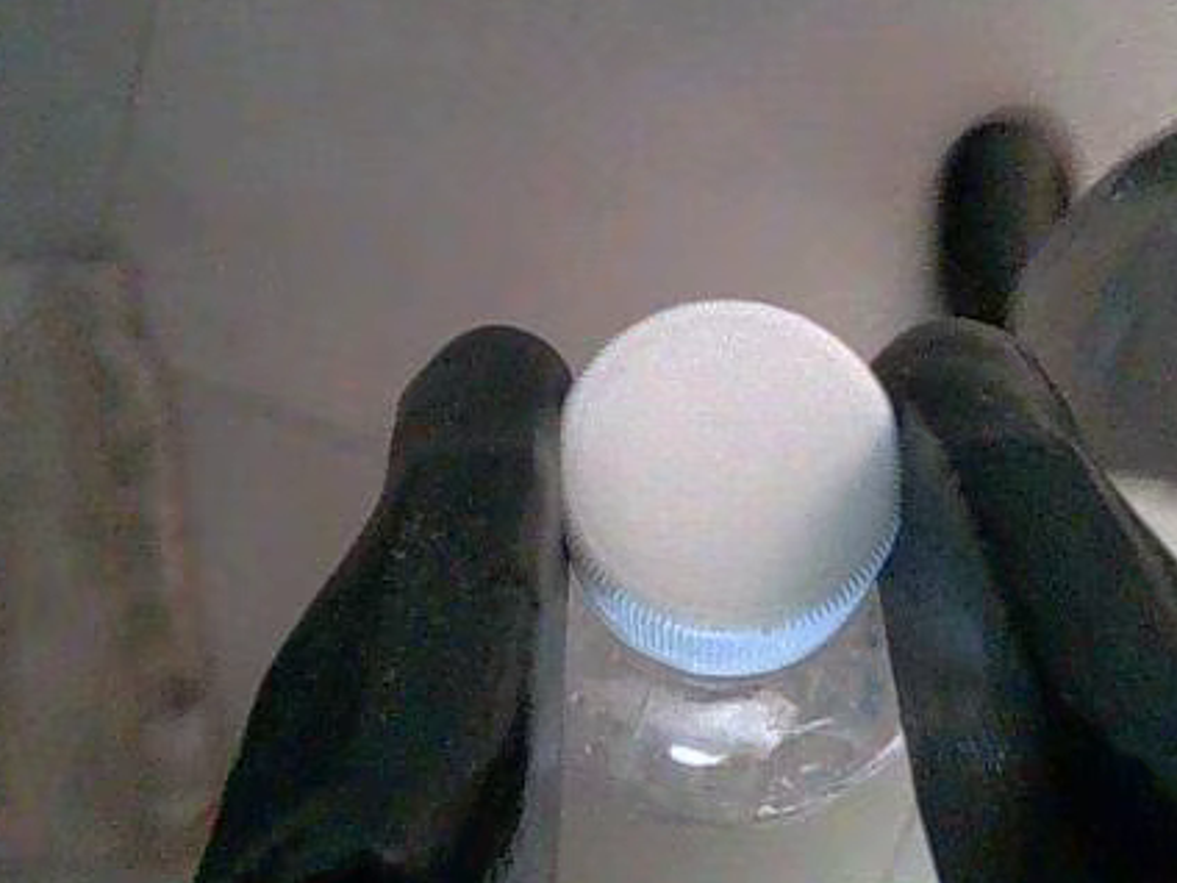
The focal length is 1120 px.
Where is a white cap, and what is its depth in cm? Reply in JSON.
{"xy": [728, 445], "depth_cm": 8.6}
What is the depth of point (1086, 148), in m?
0.568
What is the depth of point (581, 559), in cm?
8.5
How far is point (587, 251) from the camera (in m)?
0.613
